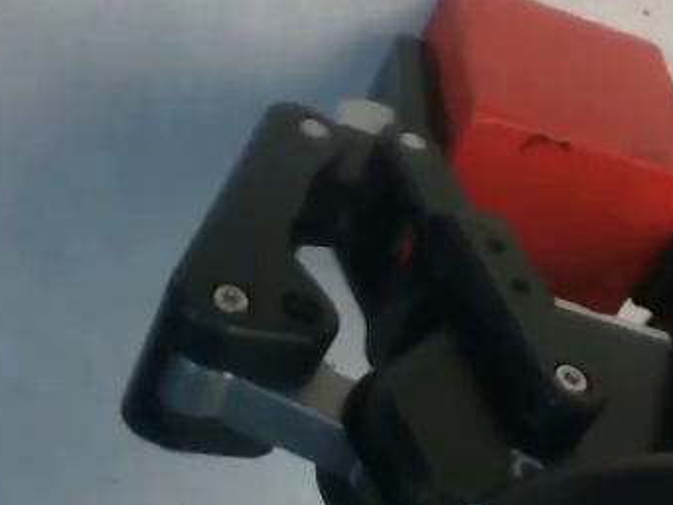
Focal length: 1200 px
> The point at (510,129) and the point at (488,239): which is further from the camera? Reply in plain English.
The point at (510,129) is the more distant one.
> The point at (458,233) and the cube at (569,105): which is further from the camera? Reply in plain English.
The cube at (569,105) is the more distant one.
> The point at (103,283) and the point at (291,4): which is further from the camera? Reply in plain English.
The point at (103,283) is the more distant one.
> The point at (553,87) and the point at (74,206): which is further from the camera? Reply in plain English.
The point at (74,206) is the more distant one.
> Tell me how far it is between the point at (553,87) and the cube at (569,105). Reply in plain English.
Approximately 5 millimeters.
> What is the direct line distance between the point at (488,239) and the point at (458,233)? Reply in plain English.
Around 4 millimeters, point to point.
